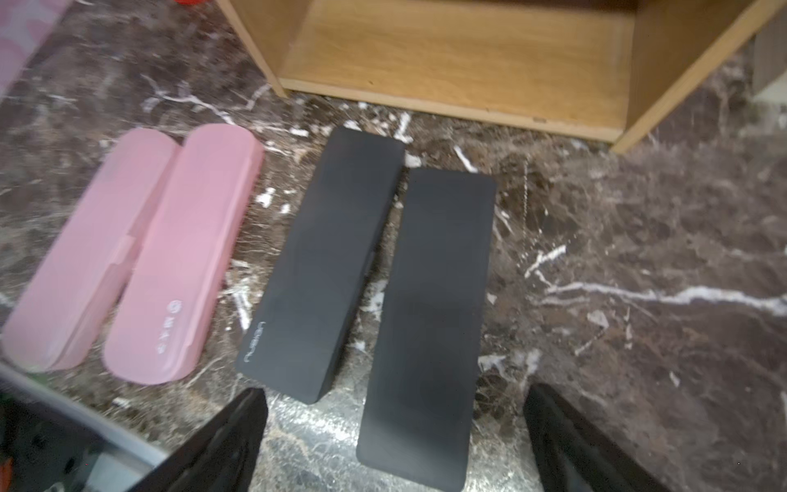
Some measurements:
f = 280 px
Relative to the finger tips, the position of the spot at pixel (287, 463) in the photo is lower.
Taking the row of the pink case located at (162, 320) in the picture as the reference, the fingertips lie below it.
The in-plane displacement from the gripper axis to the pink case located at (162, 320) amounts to 18.3 cm left and 5.9 cm down.
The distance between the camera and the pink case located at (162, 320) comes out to 21.9 cm.
